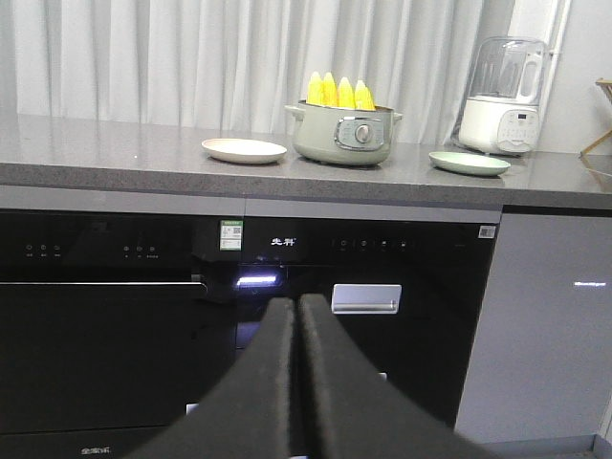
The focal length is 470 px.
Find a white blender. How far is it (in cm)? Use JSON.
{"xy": [504, 96], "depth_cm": 156.0}
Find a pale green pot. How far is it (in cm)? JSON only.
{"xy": [342, 139], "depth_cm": 106.2}
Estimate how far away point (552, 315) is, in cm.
120.1
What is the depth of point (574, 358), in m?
1.30
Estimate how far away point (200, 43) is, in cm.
143.1
